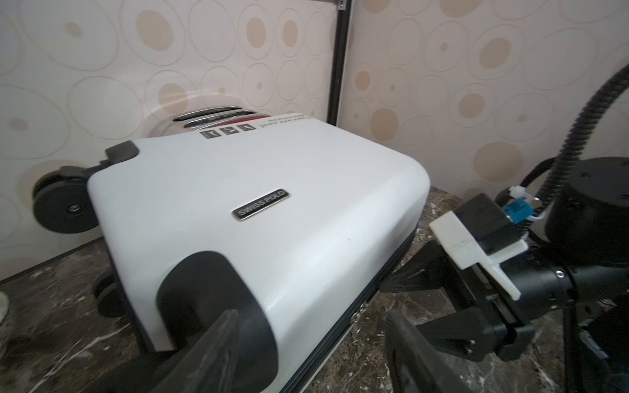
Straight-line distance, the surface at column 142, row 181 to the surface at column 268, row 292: 15.7 cm.
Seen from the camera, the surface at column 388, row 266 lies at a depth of 27.6 cm.
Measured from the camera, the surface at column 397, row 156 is 30.4 cm away.
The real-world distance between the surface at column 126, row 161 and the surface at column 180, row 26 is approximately 34.8 cm.
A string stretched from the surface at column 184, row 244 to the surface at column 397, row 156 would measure 26.8 cm.
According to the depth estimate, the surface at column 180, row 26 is 42.6 cm from the camera.
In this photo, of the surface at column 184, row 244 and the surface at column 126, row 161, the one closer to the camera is the surface at column 184, row 244.
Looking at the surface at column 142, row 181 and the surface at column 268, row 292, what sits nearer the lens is the surface at column 268, row 292.
